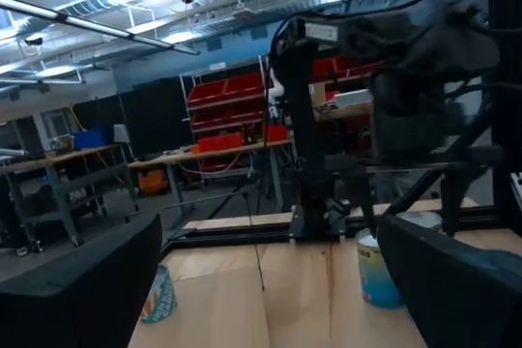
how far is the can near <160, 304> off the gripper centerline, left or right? 13.6 cm left.
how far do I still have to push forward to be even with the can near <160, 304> 25.4 cm.
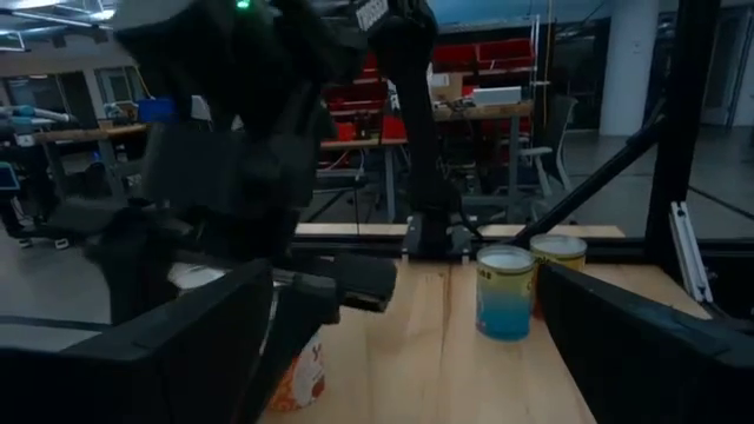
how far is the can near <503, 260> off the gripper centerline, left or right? 13.5 cm right.
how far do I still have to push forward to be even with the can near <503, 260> 31.0 cm.
